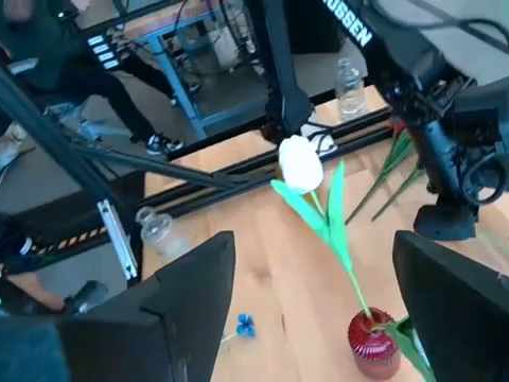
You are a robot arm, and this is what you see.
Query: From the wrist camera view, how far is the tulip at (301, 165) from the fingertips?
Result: 6.9 inches
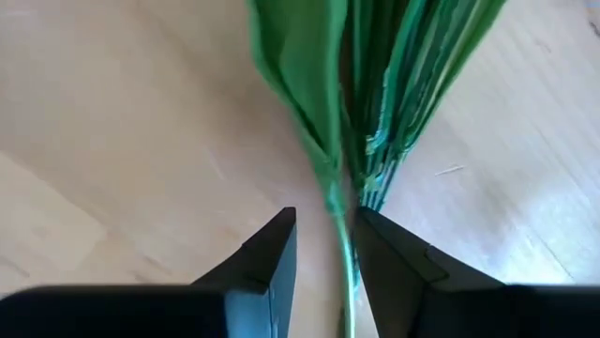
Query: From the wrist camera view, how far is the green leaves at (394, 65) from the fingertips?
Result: 2.2 inches
